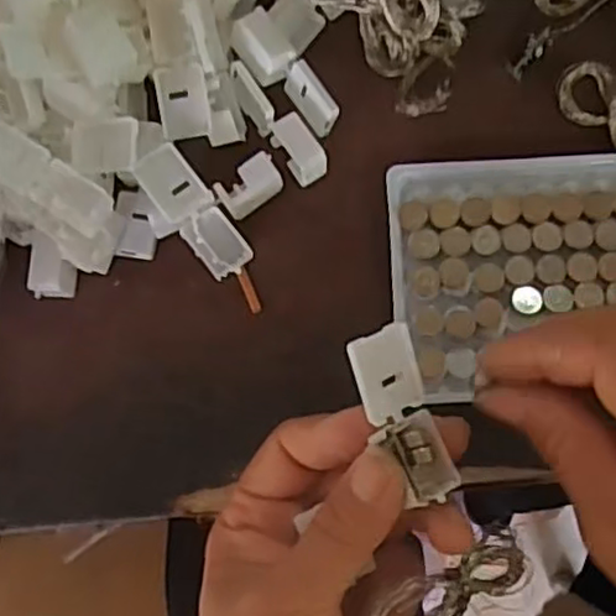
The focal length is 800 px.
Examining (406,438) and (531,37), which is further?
(531,37)

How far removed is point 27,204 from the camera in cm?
29.9

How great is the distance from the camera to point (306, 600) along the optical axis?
0.753 feet

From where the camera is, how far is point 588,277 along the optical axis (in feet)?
0.970

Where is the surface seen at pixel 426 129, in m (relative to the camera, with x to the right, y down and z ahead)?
(0.049, -0.074, 0.330)

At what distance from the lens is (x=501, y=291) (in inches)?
11.80

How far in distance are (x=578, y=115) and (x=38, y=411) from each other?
247mm

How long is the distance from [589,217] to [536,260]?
0.027 meters

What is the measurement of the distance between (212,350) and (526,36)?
183mm

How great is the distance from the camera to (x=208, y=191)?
31.5 cm

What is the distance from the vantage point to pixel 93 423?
32.1 cm

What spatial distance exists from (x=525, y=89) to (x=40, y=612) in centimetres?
70.0

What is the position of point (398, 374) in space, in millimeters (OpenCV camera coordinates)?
(28, 20, 239)

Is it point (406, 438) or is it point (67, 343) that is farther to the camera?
point (67, 343)

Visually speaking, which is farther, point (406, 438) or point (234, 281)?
point (234, 281)

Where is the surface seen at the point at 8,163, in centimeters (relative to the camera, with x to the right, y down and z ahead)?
(-10.9, -5.2, 29.7)

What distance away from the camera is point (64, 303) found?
329 mm

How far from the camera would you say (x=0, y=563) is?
2.684 ft

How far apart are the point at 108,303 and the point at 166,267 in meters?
0.028

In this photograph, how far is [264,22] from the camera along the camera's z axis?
1.061ft

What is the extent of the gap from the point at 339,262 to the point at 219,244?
0.160ft
